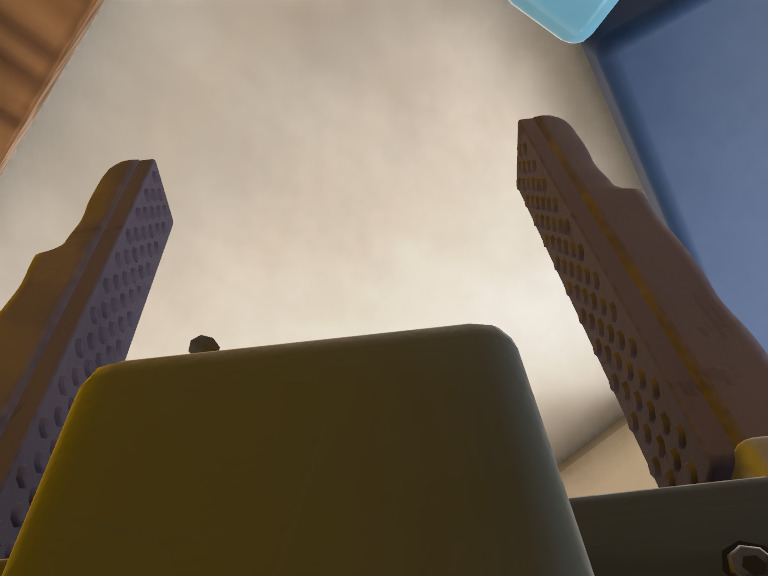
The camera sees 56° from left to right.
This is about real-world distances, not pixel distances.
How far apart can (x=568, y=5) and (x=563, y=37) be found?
0.052ft

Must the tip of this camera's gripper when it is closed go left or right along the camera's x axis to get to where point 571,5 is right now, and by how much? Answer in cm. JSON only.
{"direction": "right", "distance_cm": 9.3}

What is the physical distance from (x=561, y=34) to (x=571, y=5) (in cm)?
1.4

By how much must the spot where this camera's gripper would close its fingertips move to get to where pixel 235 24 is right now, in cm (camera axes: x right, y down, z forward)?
(-7.3, -12.0, 23.6)

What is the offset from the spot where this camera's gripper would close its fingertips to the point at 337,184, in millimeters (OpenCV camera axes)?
(-20, -40, 297)

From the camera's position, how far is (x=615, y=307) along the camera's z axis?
0.11 m

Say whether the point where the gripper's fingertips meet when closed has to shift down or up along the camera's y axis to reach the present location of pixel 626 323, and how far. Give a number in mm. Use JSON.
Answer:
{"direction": "down", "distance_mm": 32}

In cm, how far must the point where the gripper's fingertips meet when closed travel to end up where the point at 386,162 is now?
29.5

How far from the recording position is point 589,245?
0.385 ft

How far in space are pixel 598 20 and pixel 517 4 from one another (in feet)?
0.12

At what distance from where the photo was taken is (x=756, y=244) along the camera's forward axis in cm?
44.9

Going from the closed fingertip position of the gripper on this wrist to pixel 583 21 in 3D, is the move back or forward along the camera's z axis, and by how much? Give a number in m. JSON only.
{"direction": "forward", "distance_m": 0.158}

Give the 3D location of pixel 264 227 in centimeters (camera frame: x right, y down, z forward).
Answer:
(-7.9, -4.0, 47.8)

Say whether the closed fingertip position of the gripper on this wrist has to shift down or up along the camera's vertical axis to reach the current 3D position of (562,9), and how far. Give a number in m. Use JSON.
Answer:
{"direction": "up", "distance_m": 0.097}

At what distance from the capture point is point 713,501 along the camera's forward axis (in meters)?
0.06

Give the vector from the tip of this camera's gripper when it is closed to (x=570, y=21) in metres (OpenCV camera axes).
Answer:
(0.094, -0.093, 0.158)

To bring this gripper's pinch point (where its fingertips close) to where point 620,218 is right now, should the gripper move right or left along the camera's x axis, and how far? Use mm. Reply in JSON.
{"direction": "right", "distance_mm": 50}

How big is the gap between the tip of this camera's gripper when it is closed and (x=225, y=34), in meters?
0.28

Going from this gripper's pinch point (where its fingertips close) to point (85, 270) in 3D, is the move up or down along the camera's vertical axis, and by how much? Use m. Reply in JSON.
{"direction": "down", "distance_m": 0.024}

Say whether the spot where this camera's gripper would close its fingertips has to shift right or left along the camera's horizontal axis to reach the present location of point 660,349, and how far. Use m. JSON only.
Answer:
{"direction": "right", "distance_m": 0.046}
